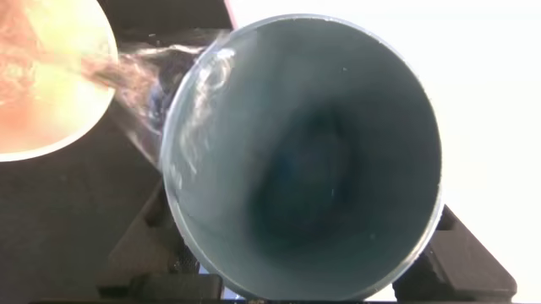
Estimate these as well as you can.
Quick one: depth of the surface at x=133, y=18 (centimetres)? Leave out the unit.
22.5
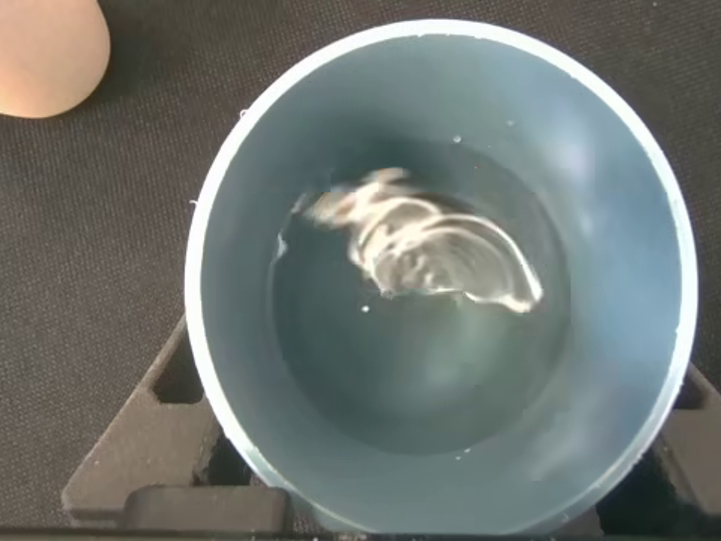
Quick one: depth of the surface at x=108, y=48 (centimetres)? Leave out the unit.
18.1
